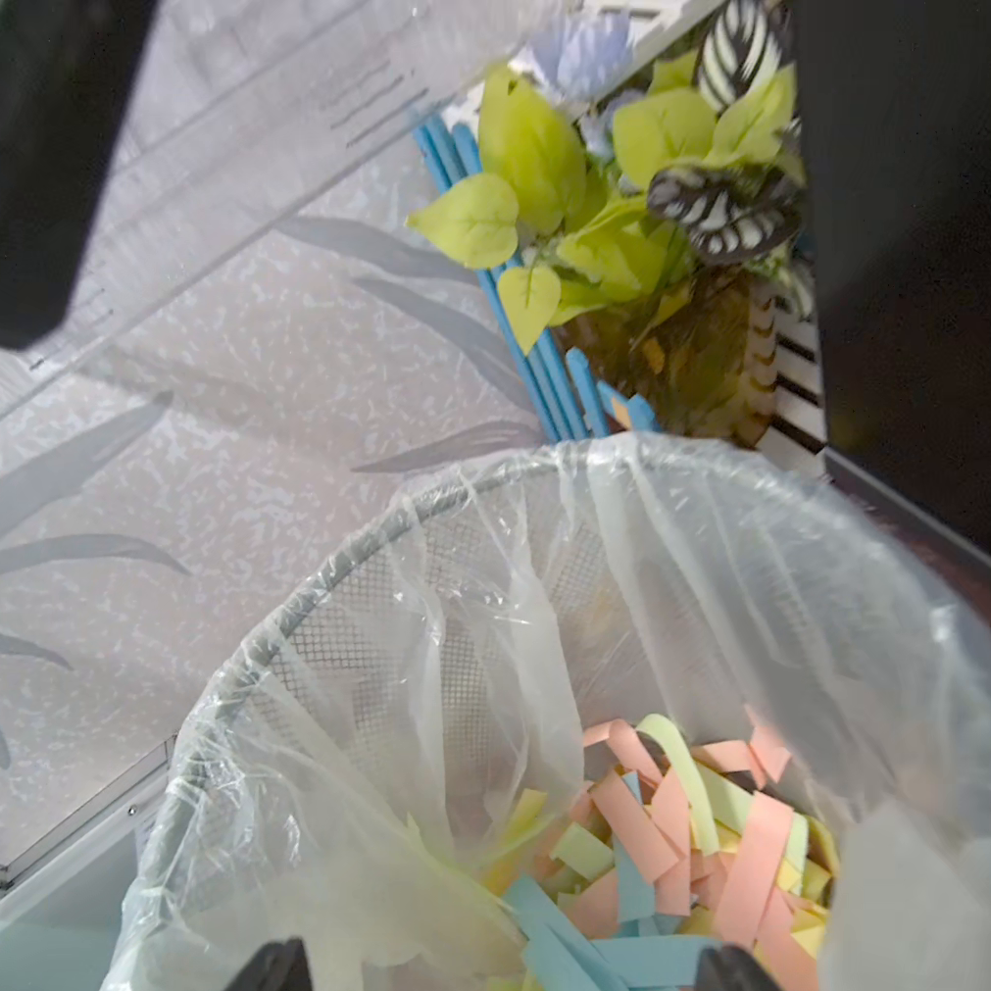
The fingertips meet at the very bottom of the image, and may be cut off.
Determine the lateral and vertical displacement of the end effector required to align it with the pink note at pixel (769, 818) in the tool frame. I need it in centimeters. 13.1 right, 14.8 down
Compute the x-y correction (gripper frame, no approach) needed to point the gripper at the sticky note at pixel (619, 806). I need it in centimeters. 6.3 right, 16.2 down
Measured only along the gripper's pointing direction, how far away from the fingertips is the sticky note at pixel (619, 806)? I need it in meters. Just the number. 0.203
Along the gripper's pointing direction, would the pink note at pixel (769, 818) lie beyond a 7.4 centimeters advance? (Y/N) Y
